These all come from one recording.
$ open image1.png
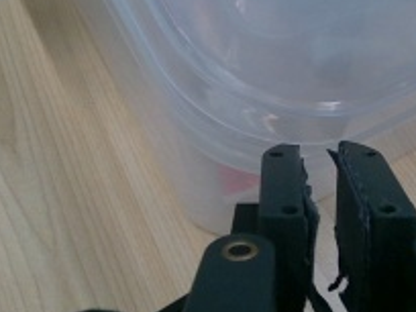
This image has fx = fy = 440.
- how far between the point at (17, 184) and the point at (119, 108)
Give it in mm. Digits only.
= 55
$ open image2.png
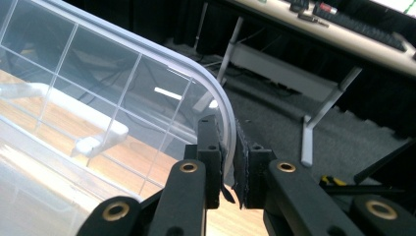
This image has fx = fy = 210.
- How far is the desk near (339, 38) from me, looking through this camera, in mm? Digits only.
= 825
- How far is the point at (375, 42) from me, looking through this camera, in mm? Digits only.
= 928
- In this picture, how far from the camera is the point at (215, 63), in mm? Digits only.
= 1876
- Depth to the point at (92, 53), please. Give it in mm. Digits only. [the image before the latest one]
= 235
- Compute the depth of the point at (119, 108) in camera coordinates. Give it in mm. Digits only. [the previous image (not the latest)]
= 223
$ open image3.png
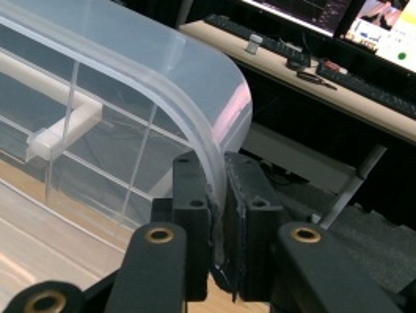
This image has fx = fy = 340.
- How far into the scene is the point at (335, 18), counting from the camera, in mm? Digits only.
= 1347
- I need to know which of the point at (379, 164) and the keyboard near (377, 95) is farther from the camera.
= point at (379, 164)
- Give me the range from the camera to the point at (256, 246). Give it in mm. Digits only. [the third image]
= 78
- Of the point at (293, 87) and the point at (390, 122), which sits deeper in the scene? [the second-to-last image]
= point at (390, 122)
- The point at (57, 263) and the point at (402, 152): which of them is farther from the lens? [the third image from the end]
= point at (402, 152)
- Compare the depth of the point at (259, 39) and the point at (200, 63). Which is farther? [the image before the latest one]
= point at (200, 63)
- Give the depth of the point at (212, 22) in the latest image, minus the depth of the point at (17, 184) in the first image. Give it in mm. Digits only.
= 1089
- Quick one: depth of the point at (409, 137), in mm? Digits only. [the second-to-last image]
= 1809
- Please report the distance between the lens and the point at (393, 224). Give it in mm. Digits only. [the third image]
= 2100
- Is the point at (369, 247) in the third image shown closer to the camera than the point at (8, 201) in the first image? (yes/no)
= No.
